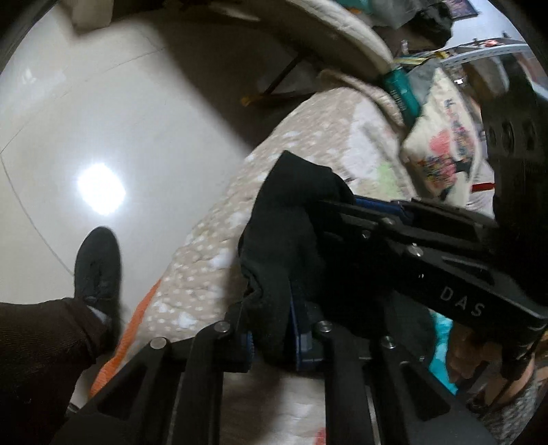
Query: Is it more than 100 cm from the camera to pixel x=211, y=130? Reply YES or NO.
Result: NO
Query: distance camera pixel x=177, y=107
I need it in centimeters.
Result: Approx. 47.8 cm
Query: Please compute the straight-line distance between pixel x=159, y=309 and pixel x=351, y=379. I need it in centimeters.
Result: Approx. 12.8 cm
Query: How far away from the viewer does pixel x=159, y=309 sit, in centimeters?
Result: Approx. 12.3 cm
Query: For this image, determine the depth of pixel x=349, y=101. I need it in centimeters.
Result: Approx. 33.3 cm
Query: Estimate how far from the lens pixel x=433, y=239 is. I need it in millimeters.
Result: Approx. 58 mm
